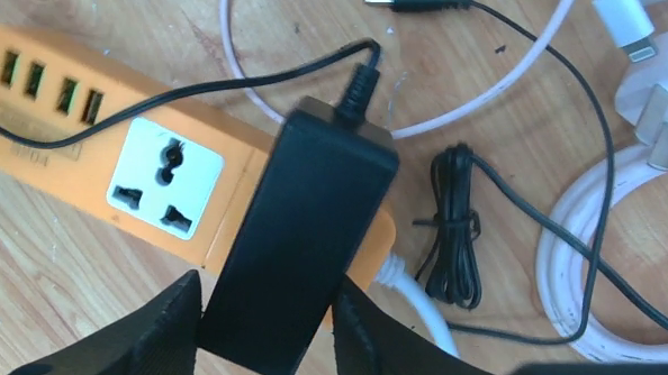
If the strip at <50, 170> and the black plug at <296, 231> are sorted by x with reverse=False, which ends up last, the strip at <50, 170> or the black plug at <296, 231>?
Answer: the black plug
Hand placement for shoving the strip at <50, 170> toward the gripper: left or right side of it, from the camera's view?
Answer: left
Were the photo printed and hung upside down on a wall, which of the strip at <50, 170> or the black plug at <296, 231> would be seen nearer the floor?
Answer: the strip
